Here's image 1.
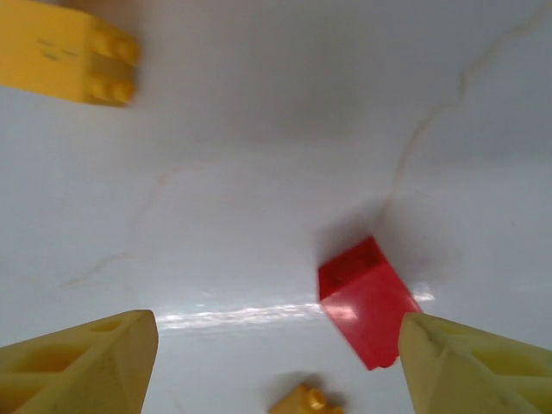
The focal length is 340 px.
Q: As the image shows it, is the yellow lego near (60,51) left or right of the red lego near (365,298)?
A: left
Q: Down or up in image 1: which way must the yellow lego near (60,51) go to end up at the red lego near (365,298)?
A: down
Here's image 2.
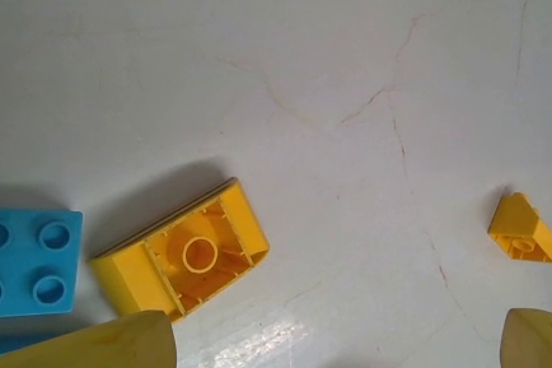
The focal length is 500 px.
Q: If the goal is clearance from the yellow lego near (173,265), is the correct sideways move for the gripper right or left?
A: right
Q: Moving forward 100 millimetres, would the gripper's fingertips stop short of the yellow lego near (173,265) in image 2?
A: no
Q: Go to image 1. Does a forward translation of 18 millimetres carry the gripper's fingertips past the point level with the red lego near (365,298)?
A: no
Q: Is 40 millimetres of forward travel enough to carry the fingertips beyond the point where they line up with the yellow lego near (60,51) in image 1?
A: no
